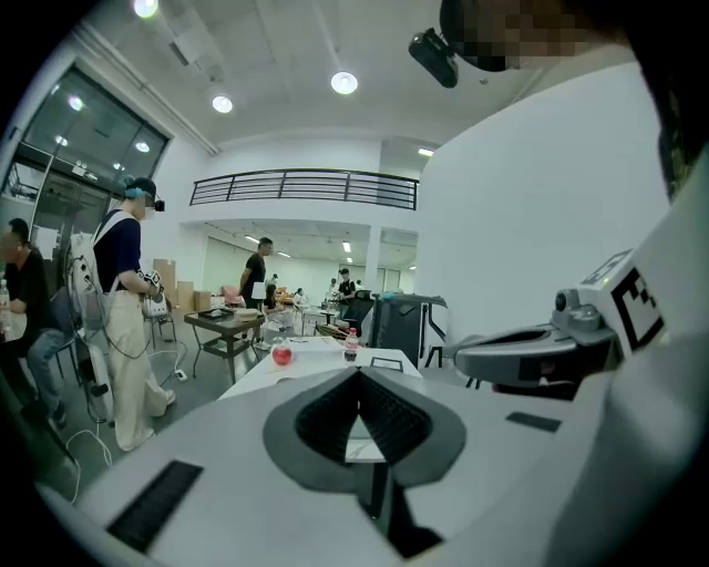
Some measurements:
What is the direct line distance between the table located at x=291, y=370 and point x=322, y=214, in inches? 124.6 inches
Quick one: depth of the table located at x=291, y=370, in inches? 23.9 inches
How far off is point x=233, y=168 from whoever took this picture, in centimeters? 349.5 centimeters
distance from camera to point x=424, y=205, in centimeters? 280.7 centimeters
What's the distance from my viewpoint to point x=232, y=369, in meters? 1.252 meters
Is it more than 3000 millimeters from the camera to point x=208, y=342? Nope
